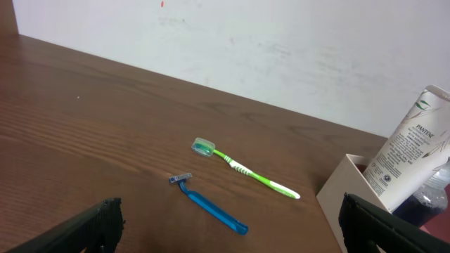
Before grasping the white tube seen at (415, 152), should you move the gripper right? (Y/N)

Y

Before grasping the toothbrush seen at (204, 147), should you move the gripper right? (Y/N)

N

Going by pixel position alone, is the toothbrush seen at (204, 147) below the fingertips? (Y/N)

N

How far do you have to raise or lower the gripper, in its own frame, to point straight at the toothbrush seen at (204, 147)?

down by 12.3 centimetres

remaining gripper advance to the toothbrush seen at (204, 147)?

25.2 centimetres

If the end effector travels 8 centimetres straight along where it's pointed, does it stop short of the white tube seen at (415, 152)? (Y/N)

Y

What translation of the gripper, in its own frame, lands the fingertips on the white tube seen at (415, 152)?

right by 19.8 centimetres, down by 5.5 centimetres, forward by 13.0 centimetres

